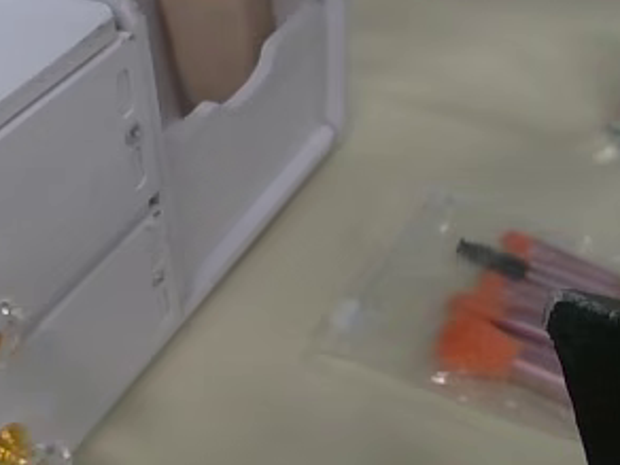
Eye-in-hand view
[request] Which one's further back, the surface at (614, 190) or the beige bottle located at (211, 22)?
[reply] the surface at (614, 190)
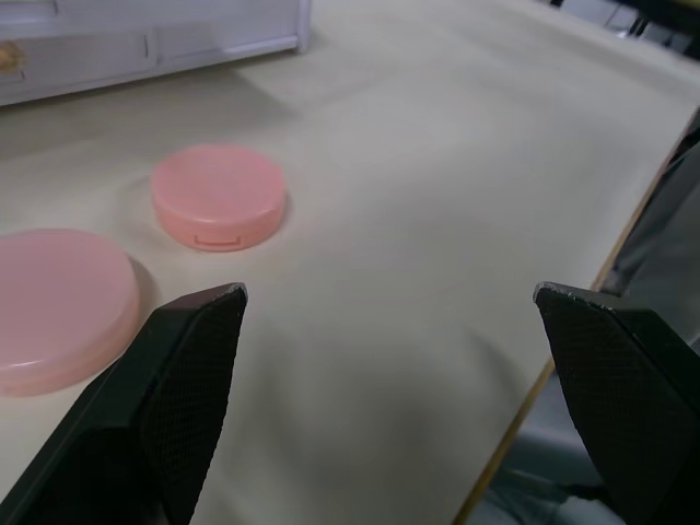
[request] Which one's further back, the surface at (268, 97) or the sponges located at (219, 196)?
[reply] the surface at (268, 97)
